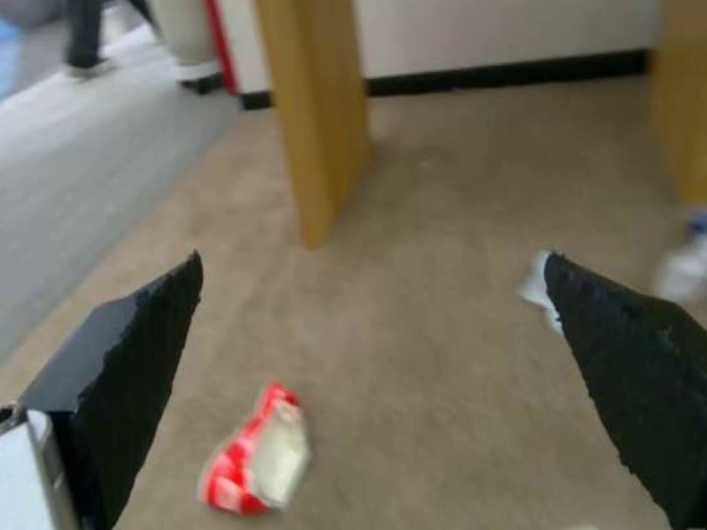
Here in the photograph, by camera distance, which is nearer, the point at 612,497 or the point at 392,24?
the point at 612,497

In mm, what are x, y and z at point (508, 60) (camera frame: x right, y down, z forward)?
(425, -422, 1166)

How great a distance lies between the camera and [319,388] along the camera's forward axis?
0.628m

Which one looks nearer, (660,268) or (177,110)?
(660,268)

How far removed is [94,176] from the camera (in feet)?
4.626

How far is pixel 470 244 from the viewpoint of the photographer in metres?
0.771

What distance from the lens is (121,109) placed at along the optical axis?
6.217ft

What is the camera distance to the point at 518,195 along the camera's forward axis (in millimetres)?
839

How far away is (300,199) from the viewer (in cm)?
81.5

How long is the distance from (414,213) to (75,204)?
1.092 m

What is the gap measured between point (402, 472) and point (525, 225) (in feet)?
1.435

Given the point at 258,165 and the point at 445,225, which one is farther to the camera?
the point at 258,165

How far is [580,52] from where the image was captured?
1101 millimetres

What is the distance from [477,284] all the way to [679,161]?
40.4 cm

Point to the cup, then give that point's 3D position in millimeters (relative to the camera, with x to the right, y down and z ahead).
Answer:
[259, 464], at (-117, 186, 511)

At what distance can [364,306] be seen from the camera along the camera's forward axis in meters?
0.722

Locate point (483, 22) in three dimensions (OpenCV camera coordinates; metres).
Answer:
(0.351, -0.493, 1.149)

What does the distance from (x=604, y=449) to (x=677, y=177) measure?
0.481m
